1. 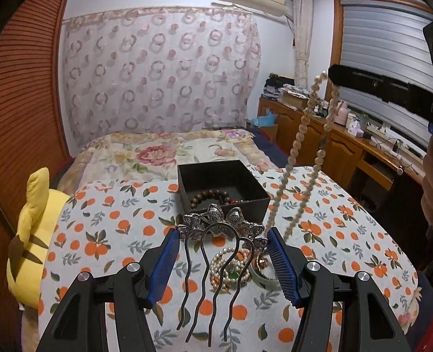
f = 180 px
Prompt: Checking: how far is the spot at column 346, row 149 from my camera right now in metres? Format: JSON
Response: {"answer_m": 1.17}

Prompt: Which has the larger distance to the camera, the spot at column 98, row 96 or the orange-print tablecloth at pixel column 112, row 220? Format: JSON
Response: {"answer": "spot at column 98, row 96"}

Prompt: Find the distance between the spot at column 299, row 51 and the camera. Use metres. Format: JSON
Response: {"answer_m": 1.65}

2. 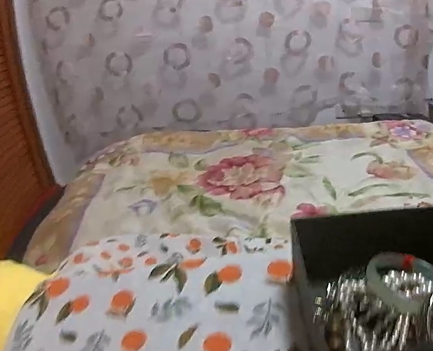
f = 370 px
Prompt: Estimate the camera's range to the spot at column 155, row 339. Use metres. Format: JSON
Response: {"answer_m": 0.25}

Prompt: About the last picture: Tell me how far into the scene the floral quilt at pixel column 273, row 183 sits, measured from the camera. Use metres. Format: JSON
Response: {"answer_m": 1.02}

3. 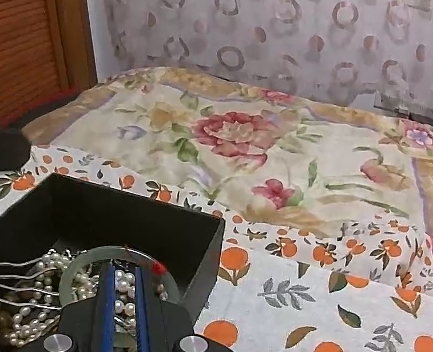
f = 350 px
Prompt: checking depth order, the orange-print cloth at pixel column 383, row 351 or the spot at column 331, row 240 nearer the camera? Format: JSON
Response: {"answer": "orange-print cloth at pixel column 383, row 351"}

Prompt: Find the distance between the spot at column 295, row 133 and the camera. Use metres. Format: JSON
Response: {"answer_m": 1.04}

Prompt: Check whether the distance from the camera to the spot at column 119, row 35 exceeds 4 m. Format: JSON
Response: {"answer": false}

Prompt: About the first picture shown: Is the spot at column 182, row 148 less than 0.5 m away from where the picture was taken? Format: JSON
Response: {"answer": false}

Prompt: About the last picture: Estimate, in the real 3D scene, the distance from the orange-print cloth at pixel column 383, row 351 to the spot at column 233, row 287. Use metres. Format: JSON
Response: {"answer_m": 0.11}

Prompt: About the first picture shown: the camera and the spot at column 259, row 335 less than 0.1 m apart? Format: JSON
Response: {"answer": false}

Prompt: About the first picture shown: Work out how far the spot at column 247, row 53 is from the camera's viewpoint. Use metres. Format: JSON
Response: {"answer_m": 1.81}

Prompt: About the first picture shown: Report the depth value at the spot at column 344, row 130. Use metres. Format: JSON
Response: {"answer_m": 1.26}

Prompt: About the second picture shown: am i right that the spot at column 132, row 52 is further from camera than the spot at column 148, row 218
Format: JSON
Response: {"answer": true}

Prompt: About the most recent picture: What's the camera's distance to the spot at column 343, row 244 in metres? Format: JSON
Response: {"answer_m": 0.61}

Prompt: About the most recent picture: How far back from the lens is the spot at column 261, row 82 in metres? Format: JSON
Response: {"answer_m": 1.99}

